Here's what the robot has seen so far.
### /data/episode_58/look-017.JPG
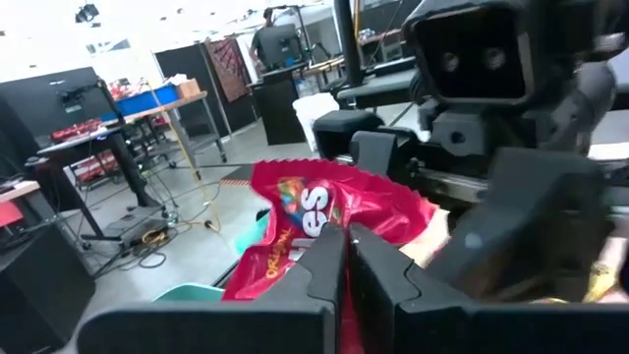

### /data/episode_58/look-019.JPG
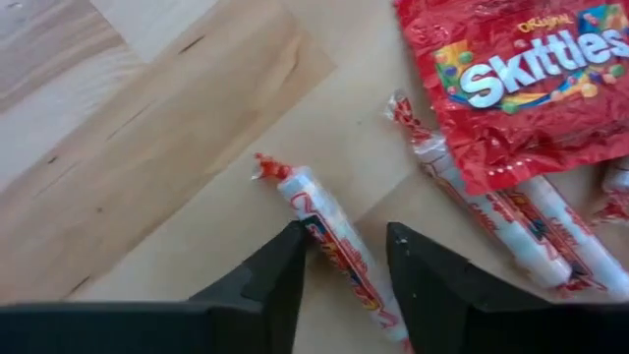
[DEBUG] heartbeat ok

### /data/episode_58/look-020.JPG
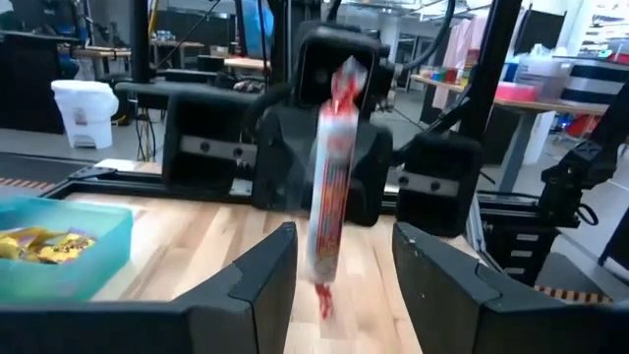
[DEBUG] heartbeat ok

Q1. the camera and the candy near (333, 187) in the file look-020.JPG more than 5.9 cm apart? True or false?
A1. True.

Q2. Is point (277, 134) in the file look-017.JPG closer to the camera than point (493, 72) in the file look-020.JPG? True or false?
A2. False.

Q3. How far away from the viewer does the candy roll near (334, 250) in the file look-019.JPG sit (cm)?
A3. Approximately 10 cm.

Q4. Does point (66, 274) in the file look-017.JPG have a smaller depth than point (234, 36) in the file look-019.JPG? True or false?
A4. False.

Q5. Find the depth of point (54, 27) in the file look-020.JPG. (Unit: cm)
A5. Approximately 329 cm.

